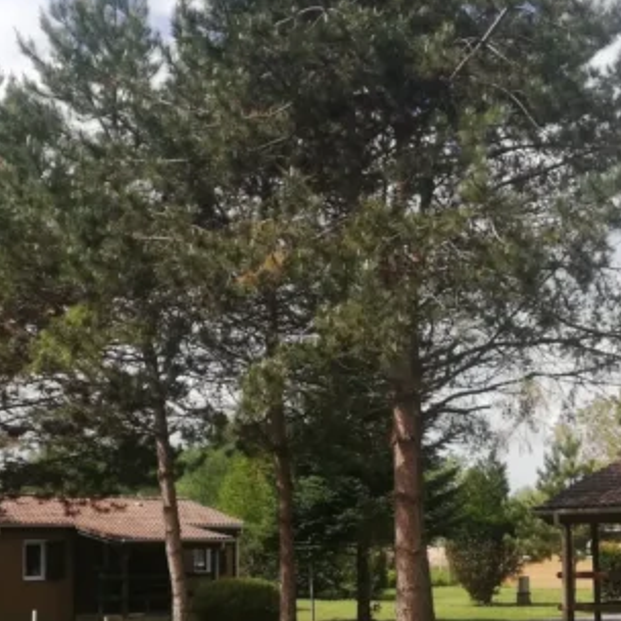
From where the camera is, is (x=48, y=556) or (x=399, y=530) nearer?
(x=399, y=530)

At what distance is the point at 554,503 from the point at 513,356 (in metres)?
5.99

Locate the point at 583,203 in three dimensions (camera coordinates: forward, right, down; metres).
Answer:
(13.46, 3.13, -1.22)

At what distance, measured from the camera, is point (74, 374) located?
1868cm

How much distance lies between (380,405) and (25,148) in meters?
6.75

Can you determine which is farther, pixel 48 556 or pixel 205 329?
pixel 48 556

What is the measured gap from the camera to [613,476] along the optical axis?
21968 mm

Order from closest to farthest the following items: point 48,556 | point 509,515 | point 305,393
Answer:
1. point 305,393
2. point 48,556
3. point 509,515

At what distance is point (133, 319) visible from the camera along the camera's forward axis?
54.9ft

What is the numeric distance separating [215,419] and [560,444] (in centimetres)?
2978

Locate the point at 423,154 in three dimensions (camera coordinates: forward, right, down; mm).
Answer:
(15120, 1457, -1995)

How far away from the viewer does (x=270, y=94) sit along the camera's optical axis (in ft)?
49.9

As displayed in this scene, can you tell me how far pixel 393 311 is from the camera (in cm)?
1332

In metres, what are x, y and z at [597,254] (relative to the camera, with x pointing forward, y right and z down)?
(14.72, 3.62, -0.69)

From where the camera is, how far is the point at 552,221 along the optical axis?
13.5 m

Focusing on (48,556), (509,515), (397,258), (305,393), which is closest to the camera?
(397,258)

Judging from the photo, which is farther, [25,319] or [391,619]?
[391,619]

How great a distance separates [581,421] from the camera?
1817 centimetres

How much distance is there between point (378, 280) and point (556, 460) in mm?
36680

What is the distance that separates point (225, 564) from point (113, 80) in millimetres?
23275

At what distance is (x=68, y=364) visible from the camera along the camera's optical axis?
1633 centimetres

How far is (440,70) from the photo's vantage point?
1442 centimetres

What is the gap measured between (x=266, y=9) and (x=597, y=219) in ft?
15.9
